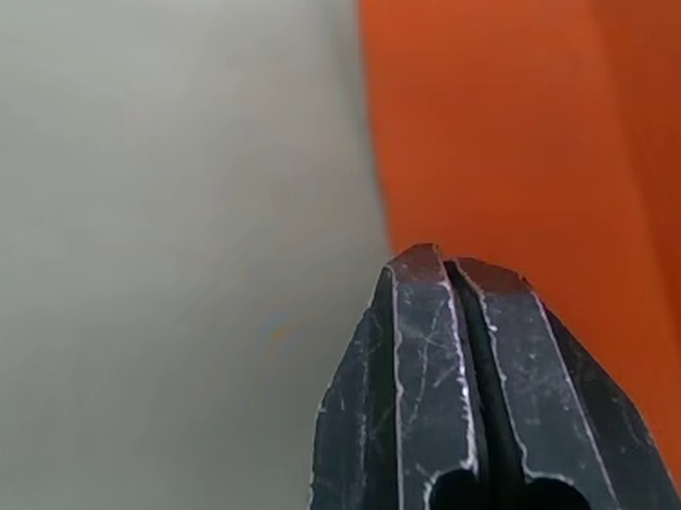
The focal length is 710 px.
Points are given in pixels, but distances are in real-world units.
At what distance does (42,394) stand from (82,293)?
0.043ft

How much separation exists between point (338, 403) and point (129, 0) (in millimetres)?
75

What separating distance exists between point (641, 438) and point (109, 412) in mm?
60

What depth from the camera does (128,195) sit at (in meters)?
0.10

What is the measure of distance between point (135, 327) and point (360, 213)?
37 mm

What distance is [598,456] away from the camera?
6.1 centimetres

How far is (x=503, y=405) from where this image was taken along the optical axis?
6.5 cm

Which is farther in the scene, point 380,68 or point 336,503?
point 380,68

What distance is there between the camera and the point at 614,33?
0.402 ft

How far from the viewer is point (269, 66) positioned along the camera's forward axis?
11.4cm

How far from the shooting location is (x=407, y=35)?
0.382 ft

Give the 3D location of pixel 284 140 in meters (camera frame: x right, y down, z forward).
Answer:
(-0.009, -0.018, 0.110)

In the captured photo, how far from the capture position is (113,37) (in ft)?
0.35

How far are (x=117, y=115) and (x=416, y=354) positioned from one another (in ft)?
0.20

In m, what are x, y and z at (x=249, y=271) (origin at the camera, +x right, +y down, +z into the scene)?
(-0.012, 0.002, 0.101)

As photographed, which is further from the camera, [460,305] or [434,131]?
[434,131]

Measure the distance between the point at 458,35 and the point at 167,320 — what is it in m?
0.07

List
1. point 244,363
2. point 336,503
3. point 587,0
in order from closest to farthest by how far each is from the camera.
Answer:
1. point 336,503
2. point 244,363
3. point 587,0

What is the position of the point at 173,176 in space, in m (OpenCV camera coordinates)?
(-0.024, -0.011, 0.103)

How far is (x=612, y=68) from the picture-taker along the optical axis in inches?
4.78

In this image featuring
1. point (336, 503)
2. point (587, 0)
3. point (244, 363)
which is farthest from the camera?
point (587, 0)

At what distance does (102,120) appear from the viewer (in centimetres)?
10.2

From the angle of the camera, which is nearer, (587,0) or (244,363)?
(244,363)
